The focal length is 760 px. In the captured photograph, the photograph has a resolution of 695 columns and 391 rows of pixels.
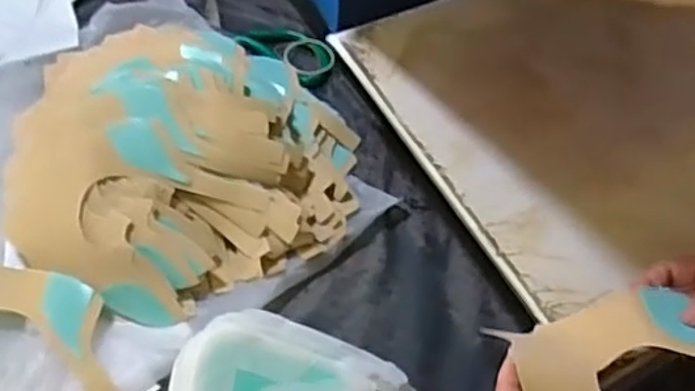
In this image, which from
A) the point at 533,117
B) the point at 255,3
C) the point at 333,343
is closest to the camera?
the point at 333,343

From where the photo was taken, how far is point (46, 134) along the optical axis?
653mm

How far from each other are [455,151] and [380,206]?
12.8cm

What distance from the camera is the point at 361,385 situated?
0.57 m

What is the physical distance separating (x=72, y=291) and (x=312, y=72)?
0.33 meters

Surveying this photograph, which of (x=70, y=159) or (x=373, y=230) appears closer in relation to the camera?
(x=70, y=159)

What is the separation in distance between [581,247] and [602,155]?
0.363 feet

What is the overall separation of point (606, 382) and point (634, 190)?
0.651 feet

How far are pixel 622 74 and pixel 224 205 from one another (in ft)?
1.26

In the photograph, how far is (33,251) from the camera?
2.107 ft

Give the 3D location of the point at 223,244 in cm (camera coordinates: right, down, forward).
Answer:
(-10.9, 4.6, 70.0)

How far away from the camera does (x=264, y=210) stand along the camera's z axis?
2.207 feet

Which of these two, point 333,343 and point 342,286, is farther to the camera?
point 342,286

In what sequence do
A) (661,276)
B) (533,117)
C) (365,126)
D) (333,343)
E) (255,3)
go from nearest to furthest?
(661,276), (333,343), (533,117), (365,126), (255,3)

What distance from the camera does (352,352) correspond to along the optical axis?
59.4 cm

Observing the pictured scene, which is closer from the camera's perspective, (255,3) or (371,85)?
(371,85)

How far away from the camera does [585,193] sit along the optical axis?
2.105 feet

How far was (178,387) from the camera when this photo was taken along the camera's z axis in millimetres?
572

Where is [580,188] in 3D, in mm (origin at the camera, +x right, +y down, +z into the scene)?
(203, -6, 643)

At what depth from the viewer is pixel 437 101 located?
0.64 meters

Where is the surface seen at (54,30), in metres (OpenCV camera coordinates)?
(-0.286, -0.159, 0.812)

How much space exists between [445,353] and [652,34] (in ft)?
1.19

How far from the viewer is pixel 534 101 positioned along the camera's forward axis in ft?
2.19
